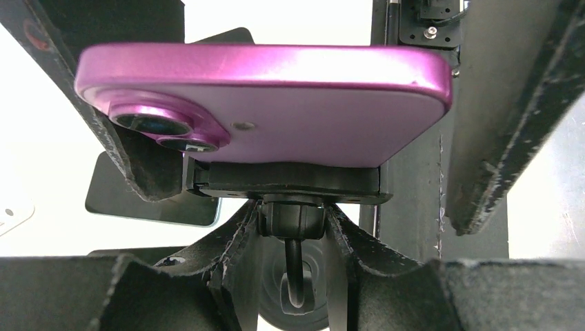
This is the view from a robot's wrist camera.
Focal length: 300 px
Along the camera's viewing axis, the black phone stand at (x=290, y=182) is 10 centimetres out.
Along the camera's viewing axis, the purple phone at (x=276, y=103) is 6 centimetres out.
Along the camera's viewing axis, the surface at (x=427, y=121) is 6 centimetres out.
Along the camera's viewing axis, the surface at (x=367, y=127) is 7 centimetres out.
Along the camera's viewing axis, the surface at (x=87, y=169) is 33 centimetres out.
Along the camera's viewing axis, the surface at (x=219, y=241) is 9 centimetres out.
